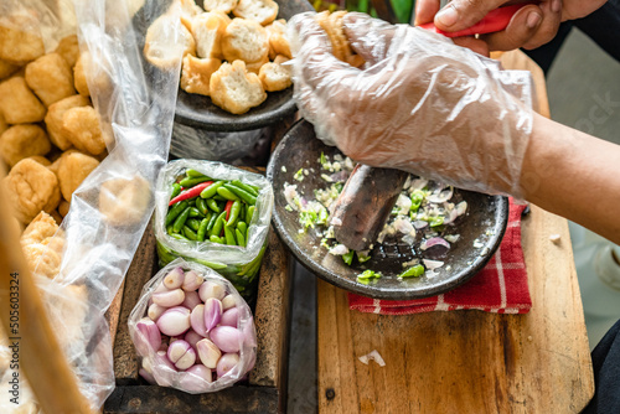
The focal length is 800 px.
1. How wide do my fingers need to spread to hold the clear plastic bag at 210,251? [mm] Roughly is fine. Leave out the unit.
112
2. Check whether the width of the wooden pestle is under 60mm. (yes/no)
yes
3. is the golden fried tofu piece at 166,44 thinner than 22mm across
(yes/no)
no
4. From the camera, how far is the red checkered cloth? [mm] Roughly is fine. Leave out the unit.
690
